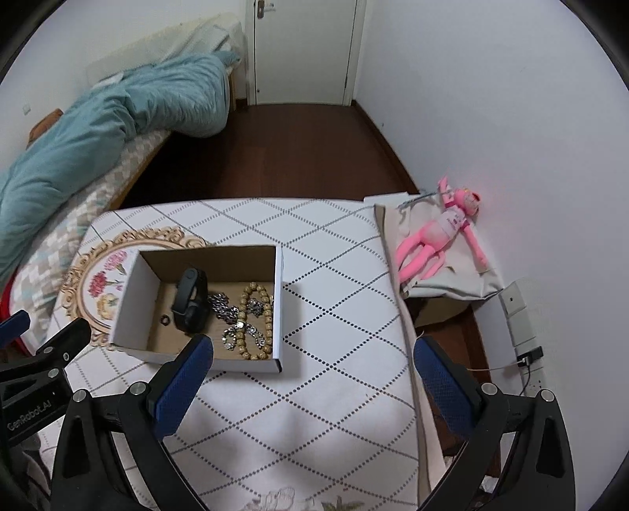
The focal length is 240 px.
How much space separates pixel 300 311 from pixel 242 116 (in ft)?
6.159

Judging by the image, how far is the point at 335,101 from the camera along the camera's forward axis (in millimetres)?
1803

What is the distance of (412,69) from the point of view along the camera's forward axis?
81.7 centimetres

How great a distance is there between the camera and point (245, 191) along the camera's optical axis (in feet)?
3.481

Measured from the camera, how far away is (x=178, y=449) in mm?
177

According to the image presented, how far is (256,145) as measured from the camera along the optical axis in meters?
1.305

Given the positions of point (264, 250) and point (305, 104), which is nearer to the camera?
point (264, 250)

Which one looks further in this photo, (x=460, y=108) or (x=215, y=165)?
(x=215, y=165)

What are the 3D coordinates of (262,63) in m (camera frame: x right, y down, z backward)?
(-0.412, -1.666, -1.424)

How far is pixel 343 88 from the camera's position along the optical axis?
5.531ft

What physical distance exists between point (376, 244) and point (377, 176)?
3.266ft

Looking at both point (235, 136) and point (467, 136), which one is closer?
point (467, 136)

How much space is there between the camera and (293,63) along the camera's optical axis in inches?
57.43

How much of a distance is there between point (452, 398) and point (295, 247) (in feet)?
0.949

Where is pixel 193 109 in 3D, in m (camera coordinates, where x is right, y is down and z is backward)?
(-0.452, -0.600, -0.693)

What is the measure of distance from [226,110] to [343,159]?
0.778 m

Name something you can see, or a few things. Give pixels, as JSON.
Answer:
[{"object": "bead bracelet", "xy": [267, 311]}, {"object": "silver chain", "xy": [224, 305]}]

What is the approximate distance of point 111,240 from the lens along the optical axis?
0.322 metres
